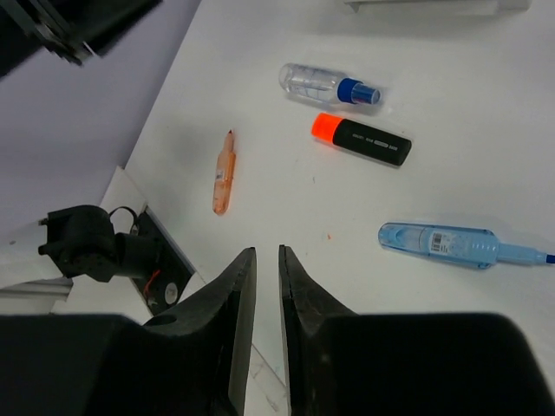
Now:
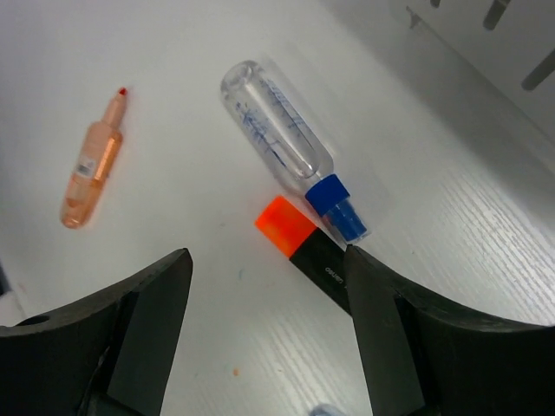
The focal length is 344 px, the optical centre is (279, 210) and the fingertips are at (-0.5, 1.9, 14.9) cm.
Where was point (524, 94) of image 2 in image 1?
out of view
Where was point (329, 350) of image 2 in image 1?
[379, 188]
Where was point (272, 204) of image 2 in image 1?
[317, 121]
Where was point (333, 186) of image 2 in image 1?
[344, 84]
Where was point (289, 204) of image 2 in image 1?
[325, 114]
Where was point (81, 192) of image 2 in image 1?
[220, 192]
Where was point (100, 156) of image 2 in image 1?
[225, 166]
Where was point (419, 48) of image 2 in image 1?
[366, 17]
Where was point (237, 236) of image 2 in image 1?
[306, 158]
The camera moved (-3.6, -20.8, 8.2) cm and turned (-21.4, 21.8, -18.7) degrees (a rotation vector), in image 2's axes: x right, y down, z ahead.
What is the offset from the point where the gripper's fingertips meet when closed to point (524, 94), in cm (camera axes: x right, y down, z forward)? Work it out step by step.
Same point in image 1: out of view, so can't triangulate
Depth ≈ 16.4 cm
Right of the camera ≈ 11.9 cm
Down from the camera ≈ -5.6 cm
Offset = (right, down, depth) - fingertips = (11.9, -5.6, 16.4) - (-0.5, 1.9, 14.9) = (12.4, -7.5, 1.5) cm
Between the fingers? no
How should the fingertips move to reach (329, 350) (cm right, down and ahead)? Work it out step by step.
Same point in image 1: (379, 188)
Lens distortion: small
Corrected for the turn = (379, 188) rotated by (21.4, -21.8, 18.7) degrees = (273, 68)
Disparity in y = 68 - 350 = -282 px
Pixels from centre = 68 - 210 = -142 px
Depth = (focal length · move down - pixels from centre · move ahead) / disparity = (344 · (-20.8) - (-142) · 8.2) / (-282) = (-7155.2 - (-1164.4)) / (-282) = -5990.8 / (-282) = 21.2 cm
Right of the camera = (x - centre x) · depth / focal length = (329 - 279) · 21.2 / 344 = 3.1 cm
Down from the camera = (y - centre y) · depth / focal length = (350 - 210) · 21.2 / 344 = 8.6 cm
Offset = (right, down, depth) - fingertips = (3.1, 8.6, 21.2) - (-0.5, 1.9, 14.9) = (3.6, 6.7, 6.3) cm
Between the fingers? no
